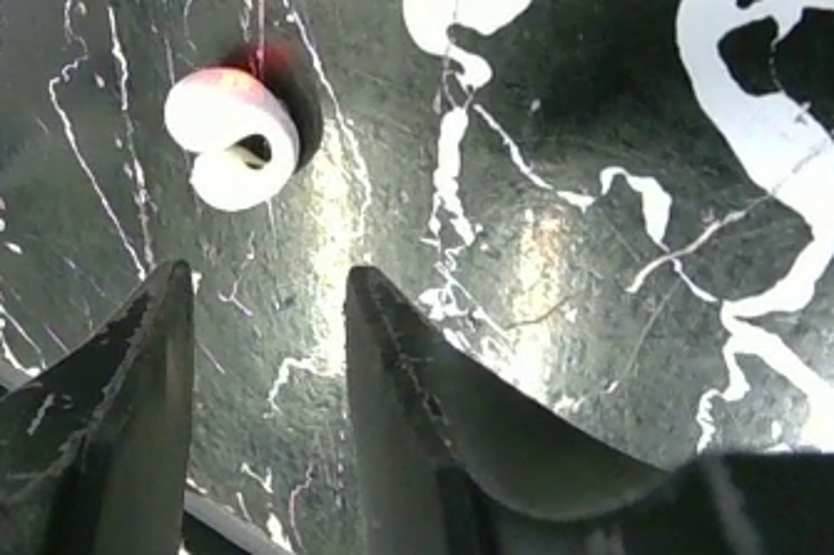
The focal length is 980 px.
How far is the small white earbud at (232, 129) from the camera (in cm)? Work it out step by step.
True span ≈ 2.7 cm
Endpoints: (205, 70), (264, 199)
Span in pixels = √((264 − 205)² + (199 − 70)²) = 142 px
Distance from the camera = focal length × true span / span in pixels = 980 × 2.7 / 142 = 18.6 cm
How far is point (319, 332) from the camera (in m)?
0.20
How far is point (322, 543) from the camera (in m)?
0.25
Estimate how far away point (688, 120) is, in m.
0.13
